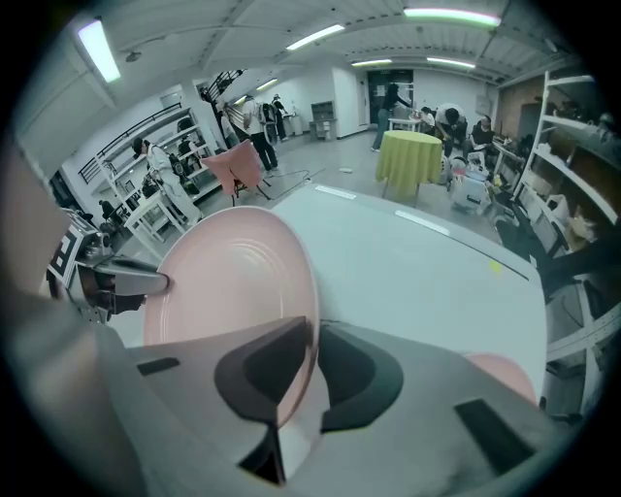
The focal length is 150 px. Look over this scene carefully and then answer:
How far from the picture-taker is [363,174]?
219.9 cm

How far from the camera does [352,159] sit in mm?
2748

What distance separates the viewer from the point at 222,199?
253.3cm

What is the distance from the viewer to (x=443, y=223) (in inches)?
8.70

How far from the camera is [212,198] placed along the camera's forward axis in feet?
8.911

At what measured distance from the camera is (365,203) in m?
0.297

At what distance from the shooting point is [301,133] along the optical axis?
4.796 m

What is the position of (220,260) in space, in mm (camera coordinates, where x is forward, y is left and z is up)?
(162, 109, -19)

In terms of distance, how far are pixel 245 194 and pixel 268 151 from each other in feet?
3.561

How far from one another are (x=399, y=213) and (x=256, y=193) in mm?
2503

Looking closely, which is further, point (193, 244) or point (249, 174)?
point (249, 174)

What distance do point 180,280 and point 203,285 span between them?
40mm

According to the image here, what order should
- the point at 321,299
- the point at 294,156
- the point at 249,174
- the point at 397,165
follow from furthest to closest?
1. the point at 294,156
2. the point at 249,174
3. the point at 397,165
4. the point at 321,299

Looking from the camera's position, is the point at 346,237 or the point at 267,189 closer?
the point at 346,237

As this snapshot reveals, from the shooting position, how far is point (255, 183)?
1844 millimetres

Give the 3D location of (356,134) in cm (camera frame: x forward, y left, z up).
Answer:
(474.0, -183.4, 431.5)

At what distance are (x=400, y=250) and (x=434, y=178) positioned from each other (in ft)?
5.229

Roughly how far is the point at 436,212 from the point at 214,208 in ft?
11.044

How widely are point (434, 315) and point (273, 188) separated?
254.9cm

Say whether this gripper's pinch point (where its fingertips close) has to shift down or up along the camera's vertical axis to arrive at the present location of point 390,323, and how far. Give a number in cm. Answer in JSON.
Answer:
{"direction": "down", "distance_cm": 3.8}

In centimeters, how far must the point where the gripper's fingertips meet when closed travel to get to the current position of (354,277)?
11.1

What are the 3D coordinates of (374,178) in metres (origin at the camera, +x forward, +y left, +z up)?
(2.054, -1.008, 1.047)

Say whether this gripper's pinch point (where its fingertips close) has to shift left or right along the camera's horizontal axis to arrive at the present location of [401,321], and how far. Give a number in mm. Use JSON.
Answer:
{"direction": "right", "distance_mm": 114}

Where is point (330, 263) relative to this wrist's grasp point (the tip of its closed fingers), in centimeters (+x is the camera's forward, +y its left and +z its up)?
(10.8, -3.8, 2.5)

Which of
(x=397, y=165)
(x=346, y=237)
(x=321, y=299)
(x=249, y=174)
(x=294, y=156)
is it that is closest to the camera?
(x=321, y=299)

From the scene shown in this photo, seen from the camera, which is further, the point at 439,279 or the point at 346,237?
the point at 346,237

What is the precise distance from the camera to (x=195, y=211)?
2039 millimetres
